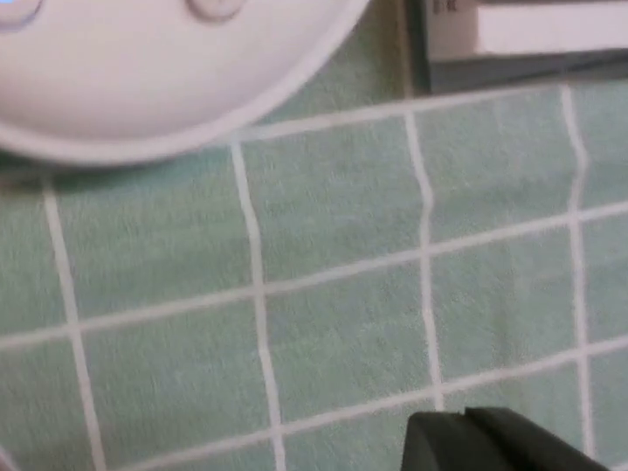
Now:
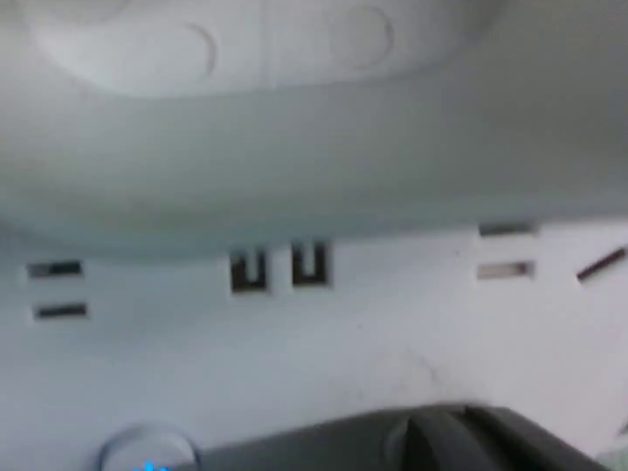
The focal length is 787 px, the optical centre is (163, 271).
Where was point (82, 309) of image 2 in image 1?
out of view
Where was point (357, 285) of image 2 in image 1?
out of view
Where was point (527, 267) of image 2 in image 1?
out of view
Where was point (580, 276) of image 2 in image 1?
out of view
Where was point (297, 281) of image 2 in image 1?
out of view
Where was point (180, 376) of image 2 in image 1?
out of view
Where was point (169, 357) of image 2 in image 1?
out of view
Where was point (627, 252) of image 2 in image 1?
out of view
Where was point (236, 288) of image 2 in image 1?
out of view
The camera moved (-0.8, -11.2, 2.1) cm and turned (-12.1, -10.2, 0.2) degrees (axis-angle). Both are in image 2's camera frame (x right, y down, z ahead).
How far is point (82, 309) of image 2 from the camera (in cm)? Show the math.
Same point in image 1: out of view, so can't triangulate
Estimated depth: about 11.3 cm
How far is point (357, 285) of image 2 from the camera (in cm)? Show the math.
Same point in image 1: out of view, so can't triangulate
Estimated depth: about 11.3 cm
